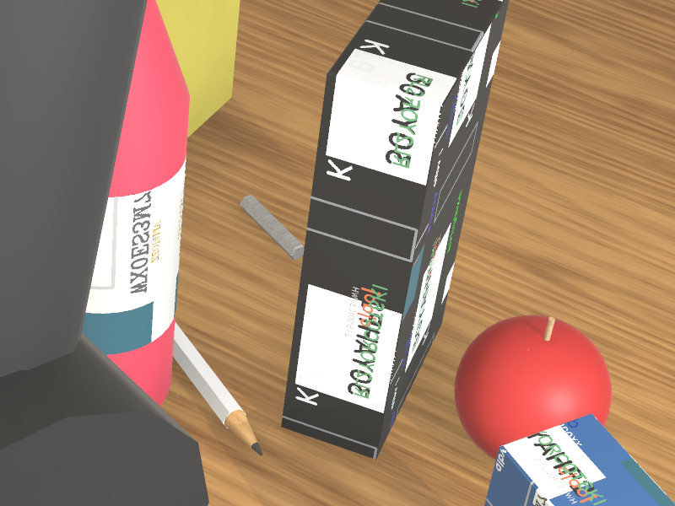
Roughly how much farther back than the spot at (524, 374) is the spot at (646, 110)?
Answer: Measured from the camera, the spot at (646, 110) sits behind the spot at (524, 374) by 25.3 centimeters.
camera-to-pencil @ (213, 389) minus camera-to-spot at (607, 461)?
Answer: From the viewpoint, the pencil @ (213, 389) is farther than the spot at (607, 461) by approximately 12.2 centimeters.
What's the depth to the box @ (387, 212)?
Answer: The z-distance from the camera to the box @ (387, 212) is 55.5 centimeters.
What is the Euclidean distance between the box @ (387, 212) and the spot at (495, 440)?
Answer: The direct distance between the box @ (387, 212) and the spot at (495, 440) works out to 11.0 centimeters.
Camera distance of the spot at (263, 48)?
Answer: The spot at (263, 48) appears at a camera distance of 85.6 centimeters.
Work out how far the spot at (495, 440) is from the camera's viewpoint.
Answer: The spot at (495, 440) is at a depth of 60.8 centimeters.
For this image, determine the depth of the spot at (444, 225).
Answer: In this image, the depth of the spot at (444, 225) is roughly 61.1 centimeters.
